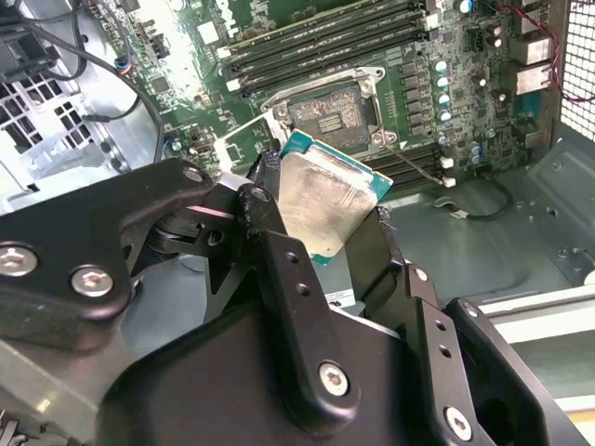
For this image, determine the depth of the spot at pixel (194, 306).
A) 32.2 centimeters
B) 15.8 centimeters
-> A) 32.2 centimeters
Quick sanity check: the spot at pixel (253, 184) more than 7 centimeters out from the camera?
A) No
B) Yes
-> B) Yes
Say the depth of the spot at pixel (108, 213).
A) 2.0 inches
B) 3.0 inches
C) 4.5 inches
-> B) 3.0 inches
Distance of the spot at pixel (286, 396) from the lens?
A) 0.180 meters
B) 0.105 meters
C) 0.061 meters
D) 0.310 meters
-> C) 0.061 meters
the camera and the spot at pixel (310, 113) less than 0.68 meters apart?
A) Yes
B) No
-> A) Yes
